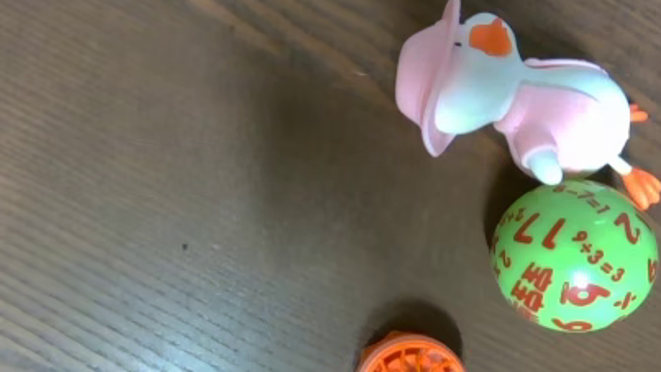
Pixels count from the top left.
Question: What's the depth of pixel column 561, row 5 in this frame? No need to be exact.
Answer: It's 28 cm away.

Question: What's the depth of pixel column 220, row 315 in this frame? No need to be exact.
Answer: It's 25 cm away.

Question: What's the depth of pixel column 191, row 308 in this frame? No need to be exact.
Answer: It's 25 cm away.

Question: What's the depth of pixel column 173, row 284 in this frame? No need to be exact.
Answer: It's 25 cm away.

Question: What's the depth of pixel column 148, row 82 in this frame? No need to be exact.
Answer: It's 26 cm away.

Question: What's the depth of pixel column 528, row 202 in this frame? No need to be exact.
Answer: It's 23 cm away.

